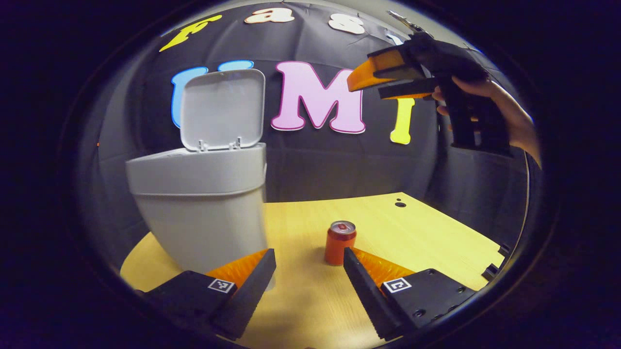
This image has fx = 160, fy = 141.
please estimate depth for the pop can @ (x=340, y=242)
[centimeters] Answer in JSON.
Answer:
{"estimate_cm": 29.6}
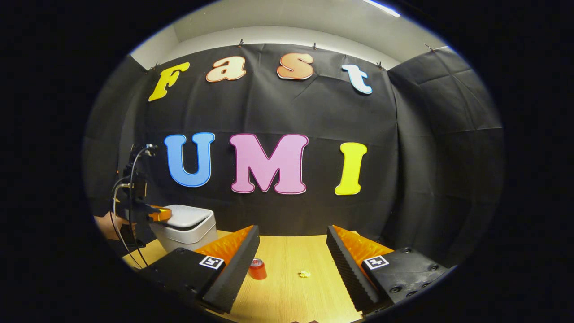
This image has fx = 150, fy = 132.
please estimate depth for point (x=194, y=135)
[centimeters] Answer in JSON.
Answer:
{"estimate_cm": 56.6}
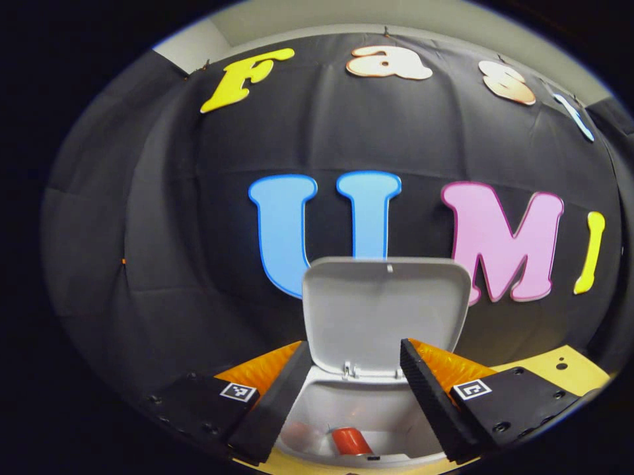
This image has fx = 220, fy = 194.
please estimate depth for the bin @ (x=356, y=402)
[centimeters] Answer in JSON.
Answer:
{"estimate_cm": 24.3}
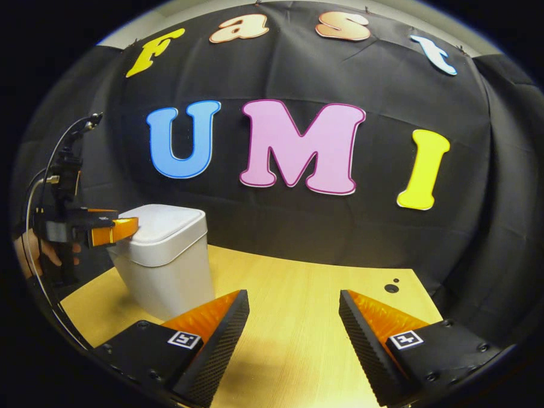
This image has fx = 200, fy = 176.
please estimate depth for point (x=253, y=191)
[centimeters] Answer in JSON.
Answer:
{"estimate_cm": 60.0}
